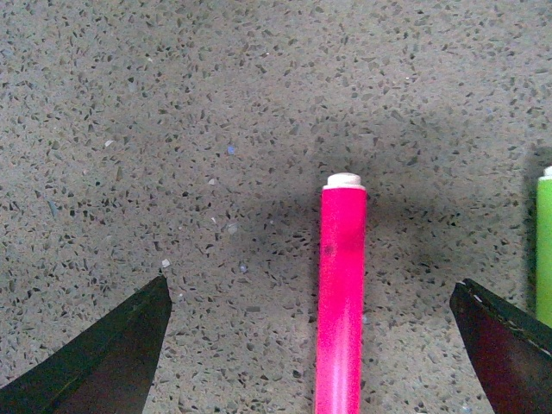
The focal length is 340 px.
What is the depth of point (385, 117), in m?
0.13
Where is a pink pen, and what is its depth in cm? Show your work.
Pixel: (342, 294)
Edges: (318, 292), (363, 294)
Size in the image = √((363 - 318)² + (294 - 292)²) = 45 px
Actual size ≈ 1.6 cm
Depth = focal length · actual size / size in the image = 340 · 1.6 / 45 = 12.1 cm
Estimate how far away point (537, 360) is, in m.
0.07
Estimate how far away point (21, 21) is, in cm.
14.3
